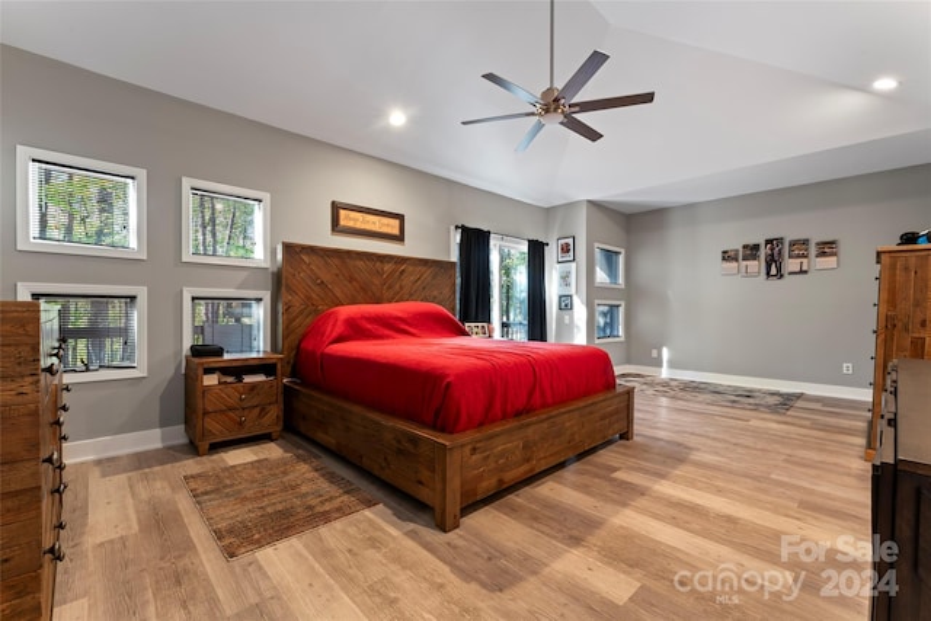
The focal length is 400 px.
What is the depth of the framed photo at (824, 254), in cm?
513.7
